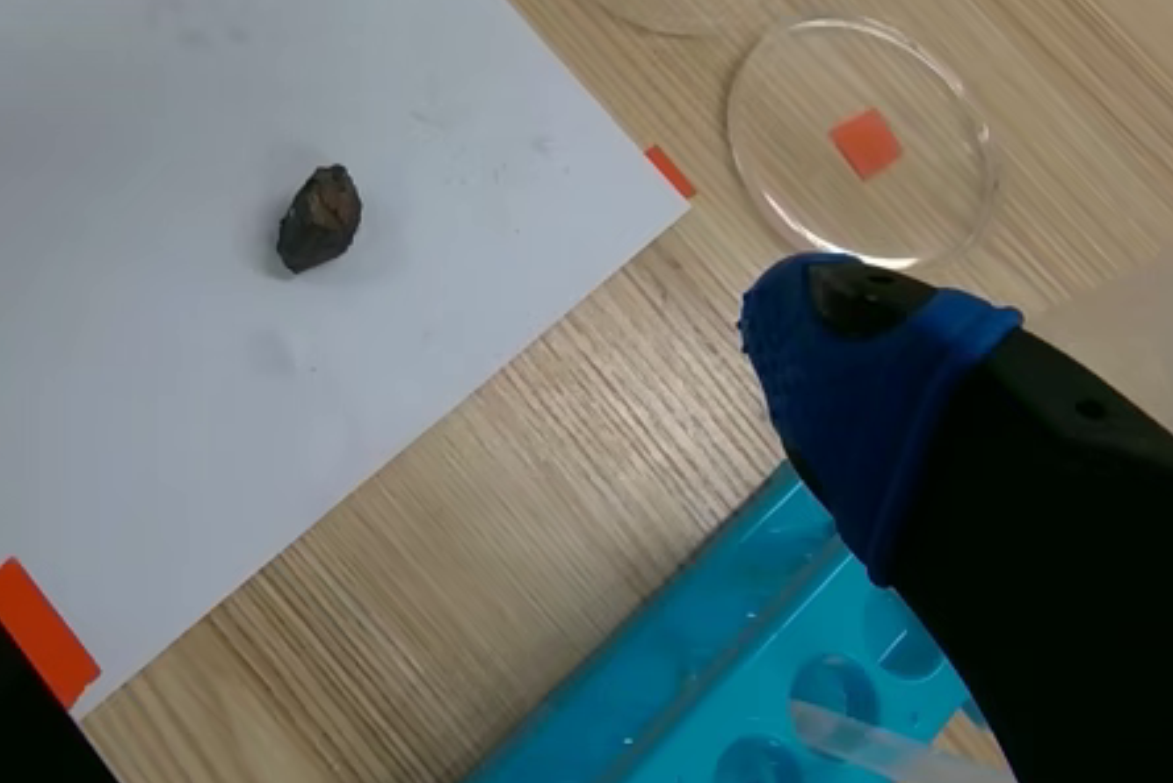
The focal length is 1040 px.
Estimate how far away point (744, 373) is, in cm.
28.7
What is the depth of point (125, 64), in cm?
27.9
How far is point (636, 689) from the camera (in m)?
0.240
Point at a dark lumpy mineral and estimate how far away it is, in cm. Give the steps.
Pixel: (317, 230)
Opposite edges: (297, 271), (347, 172)
Size in the image = √((347 − 297)² + (271 − 172)²) = 111 px
True size ≈ 2.8 cm
Depth = focal length × true size / size in the image = 1040 × 2.8 / 111 = 26.2 cm
